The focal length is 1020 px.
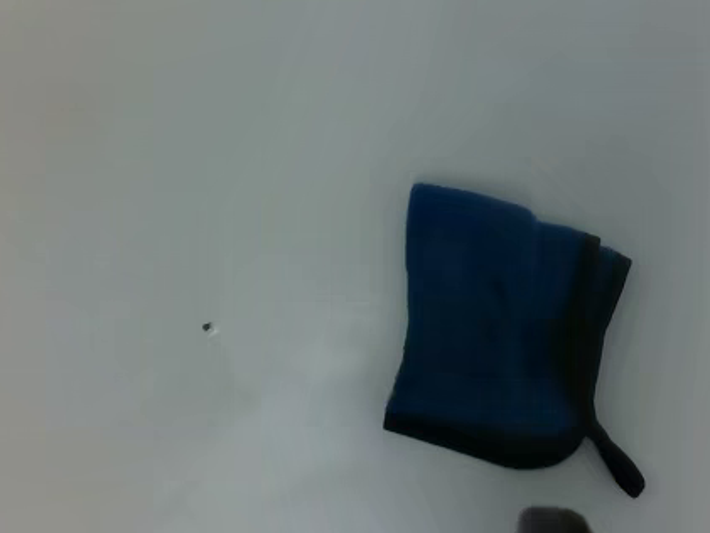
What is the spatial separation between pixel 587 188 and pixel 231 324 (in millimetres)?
179

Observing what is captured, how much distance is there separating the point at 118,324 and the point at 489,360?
0.173 m

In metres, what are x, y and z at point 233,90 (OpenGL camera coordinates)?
(-0.056, 0.082, -0.479)

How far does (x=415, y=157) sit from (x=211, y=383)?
14.3cm

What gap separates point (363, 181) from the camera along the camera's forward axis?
0.481 metres

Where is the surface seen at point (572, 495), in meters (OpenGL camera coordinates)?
(0.103, -0.108, -0.483)

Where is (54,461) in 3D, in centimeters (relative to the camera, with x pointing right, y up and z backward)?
(-13.9, -9.1, -47.6)

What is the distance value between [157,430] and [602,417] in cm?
20.9

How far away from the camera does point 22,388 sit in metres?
0.476

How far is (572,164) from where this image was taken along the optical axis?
484 mm

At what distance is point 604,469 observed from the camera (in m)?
0.483

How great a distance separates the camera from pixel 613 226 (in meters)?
0.484

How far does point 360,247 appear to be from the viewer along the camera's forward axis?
1.577 feet

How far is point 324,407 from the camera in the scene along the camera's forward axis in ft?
1.574

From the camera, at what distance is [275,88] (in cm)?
47.9

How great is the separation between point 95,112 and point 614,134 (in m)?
0.241

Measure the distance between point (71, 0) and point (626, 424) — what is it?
0.324 m

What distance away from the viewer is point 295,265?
0.480 m
